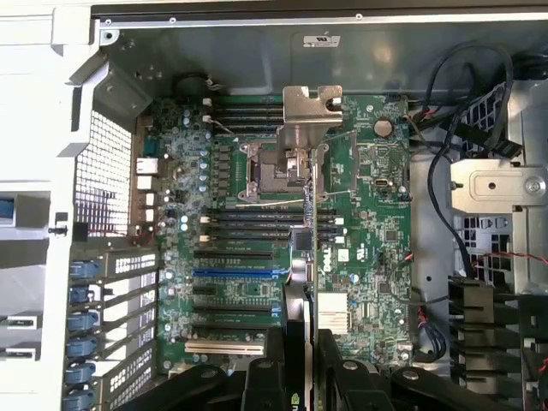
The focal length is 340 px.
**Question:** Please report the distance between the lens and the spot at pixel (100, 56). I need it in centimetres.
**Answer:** 25.9 cm

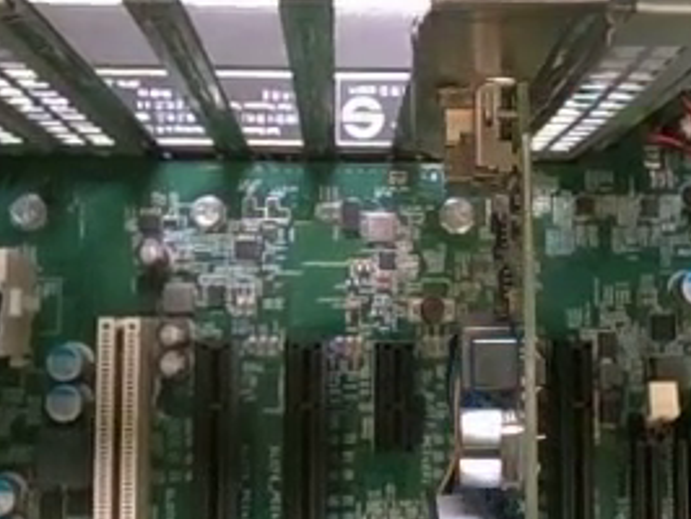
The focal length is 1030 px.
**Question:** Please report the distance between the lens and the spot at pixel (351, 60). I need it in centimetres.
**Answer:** 16.9 cm

